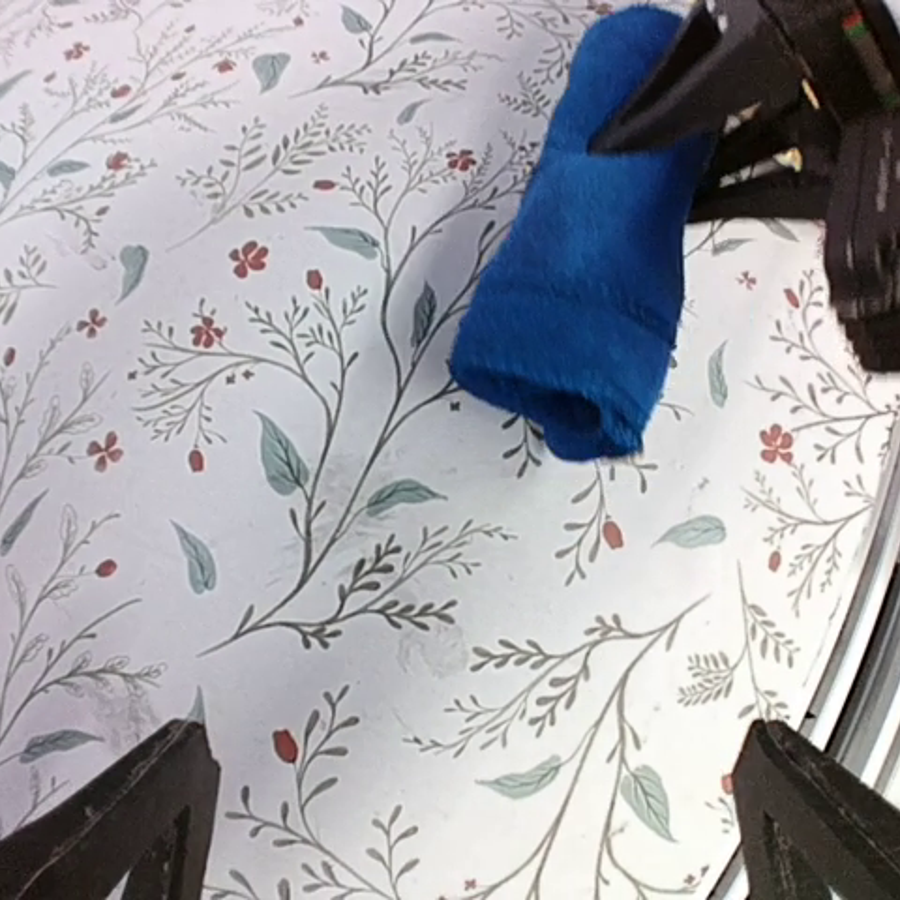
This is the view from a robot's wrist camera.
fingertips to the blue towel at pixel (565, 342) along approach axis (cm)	9
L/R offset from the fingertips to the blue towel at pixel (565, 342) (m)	right: 0.02
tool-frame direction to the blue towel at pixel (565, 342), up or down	up
